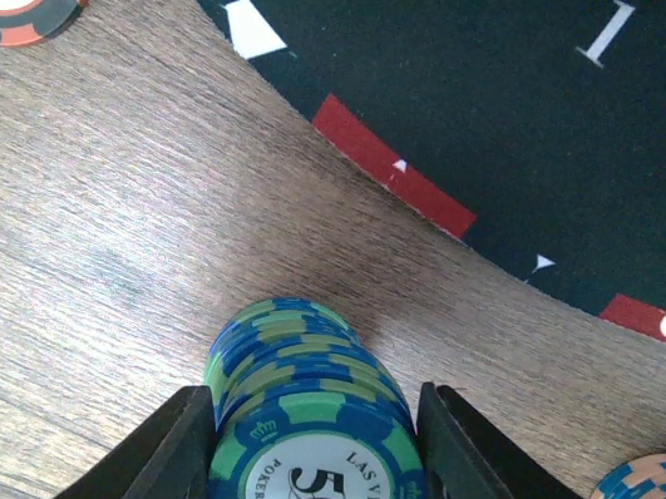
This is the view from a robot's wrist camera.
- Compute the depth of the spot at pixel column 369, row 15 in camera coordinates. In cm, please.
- 10.3 cm
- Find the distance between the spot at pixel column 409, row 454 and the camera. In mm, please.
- 84 mm
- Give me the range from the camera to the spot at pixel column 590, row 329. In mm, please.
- 128 mm
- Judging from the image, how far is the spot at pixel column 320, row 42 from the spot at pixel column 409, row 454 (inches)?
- 3.3 in
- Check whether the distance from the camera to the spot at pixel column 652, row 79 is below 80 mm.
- no
